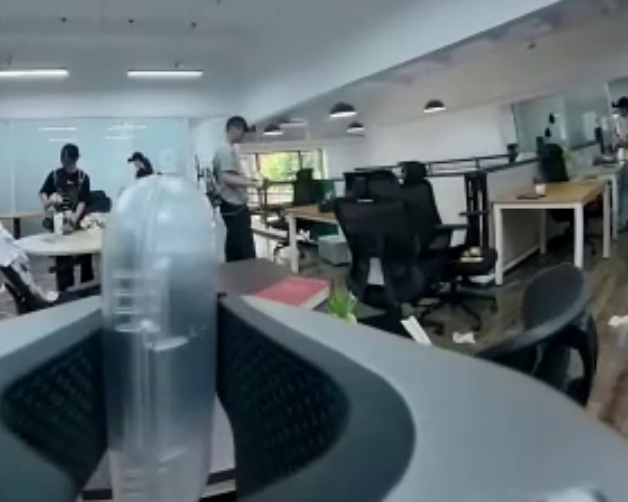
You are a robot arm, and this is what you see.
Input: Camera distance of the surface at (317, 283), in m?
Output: 1.23
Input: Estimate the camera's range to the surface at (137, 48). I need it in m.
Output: 4.63
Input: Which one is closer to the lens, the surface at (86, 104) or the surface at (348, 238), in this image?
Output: surface at (348, 238)
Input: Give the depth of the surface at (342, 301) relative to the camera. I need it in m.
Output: 0.74
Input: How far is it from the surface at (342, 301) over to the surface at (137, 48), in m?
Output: 6.09
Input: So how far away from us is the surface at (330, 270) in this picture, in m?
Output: 4.06
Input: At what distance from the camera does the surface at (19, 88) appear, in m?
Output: 3.74
